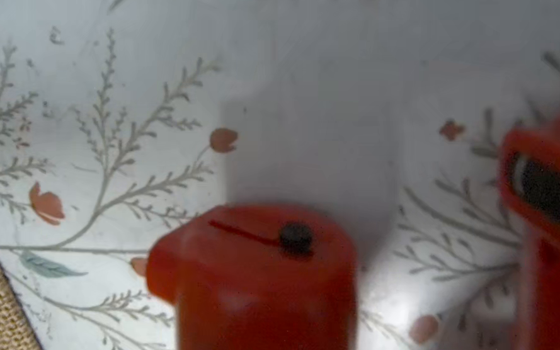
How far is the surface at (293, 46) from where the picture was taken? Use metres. around 0.082 metres
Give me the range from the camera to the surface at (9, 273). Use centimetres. around 13.1 centimetres
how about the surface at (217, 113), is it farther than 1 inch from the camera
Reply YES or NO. YES
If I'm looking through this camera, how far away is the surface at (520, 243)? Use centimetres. around 8.1 centimetres
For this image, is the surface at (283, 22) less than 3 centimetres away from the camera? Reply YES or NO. NO
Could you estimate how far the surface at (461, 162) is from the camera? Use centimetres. around 7.9 centimetres
